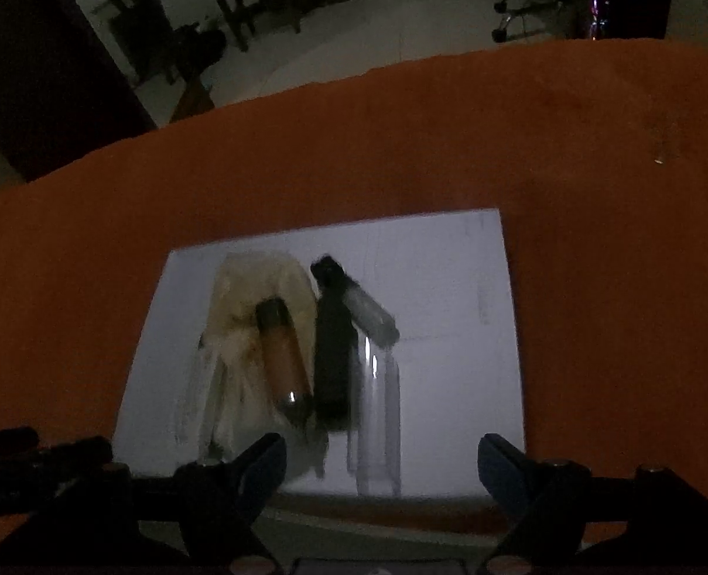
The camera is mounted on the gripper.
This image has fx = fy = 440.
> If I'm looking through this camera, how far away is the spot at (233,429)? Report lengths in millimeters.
~284 millimeters
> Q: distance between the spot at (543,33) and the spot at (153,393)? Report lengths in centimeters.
~174.6 centimeters
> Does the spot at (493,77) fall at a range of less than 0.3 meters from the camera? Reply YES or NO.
NO
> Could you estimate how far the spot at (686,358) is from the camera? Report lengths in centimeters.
~26.2 centimeters
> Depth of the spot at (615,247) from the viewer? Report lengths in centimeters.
~33.2 centimeters
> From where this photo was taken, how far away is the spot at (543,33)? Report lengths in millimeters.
~1381 millimeters
